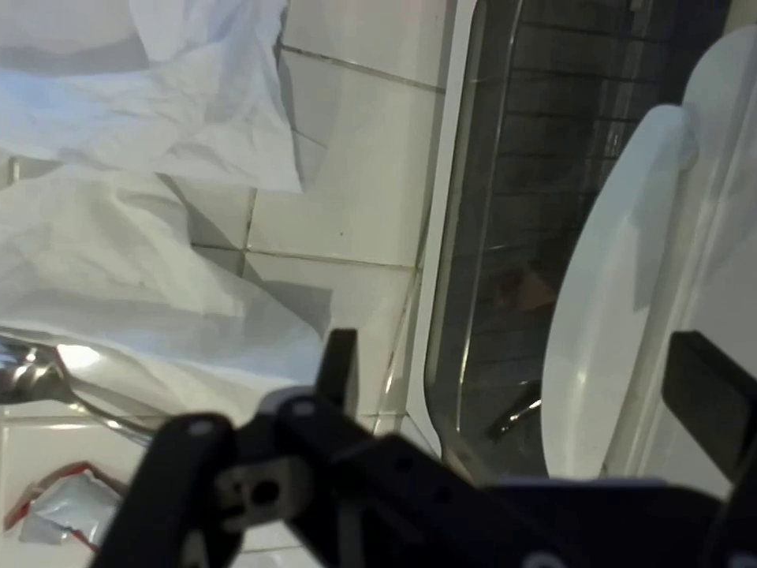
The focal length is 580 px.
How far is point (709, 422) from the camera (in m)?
0.140
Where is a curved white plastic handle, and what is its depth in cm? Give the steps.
Pixel: (603, 304)
Opposite edges: (565, 277), (650, 301)
Size in pixels = sqrt((650 - 565)^2 + (301 - 277)^2) = 88 px
Actual size ≈ 2.6 cm
Distance = focal length * actual size / size in pixels = 580 * 2.6 / 88 = 17.1 cm
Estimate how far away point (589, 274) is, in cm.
17.2
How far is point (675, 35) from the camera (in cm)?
31.2
